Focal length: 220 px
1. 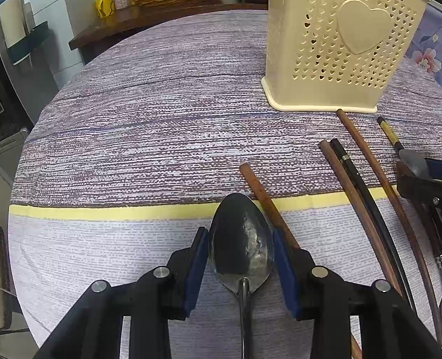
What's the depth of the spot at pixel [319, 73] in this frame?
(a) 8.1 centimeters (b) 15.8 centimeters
(b)
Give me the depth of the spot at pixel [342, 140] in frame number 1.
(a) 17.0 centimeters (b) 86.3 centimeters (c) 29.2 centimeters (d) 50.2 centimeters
(a)
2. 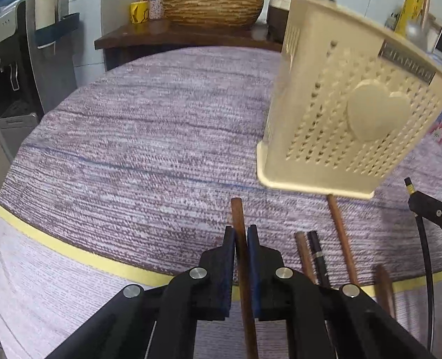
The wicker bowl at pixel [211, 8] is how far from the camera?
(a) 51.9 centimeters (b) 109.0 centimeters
(a)
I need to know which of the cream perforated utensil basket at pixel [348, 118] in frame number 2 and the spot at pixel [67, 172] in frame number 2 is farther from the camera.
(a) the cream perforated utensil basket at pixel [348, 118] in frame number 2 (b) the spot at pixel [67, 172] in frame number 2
(b)
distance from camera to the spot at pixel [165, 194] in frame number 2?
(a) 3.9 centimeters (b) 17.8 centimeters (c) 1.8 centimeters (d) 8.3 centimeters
(b)
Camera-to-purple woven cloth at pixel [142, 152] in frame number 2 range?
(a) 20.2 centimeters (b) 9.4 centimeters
(a)
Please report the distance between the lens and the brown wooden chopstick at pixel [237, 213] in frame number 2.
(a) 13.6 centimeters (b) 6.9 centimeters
(a)
